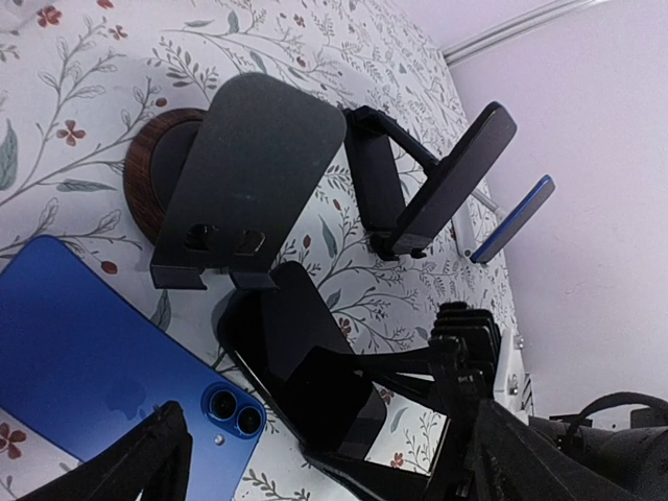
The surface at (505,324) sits 56.1 centimeters from the camera.
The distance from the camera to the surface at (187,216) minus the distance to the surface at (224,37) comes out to -8.1 centimeters.
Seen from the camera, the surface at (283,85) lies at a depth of 12.7 centimeters.
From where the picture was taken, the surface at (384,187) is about 32.1 centimeters away.
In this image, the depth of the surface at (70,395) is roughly 10.8 centimeters.
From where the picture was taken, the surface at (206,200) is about 14.4 centimeters away.
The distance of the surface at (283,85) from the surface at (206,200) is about 5.7 centimeters.
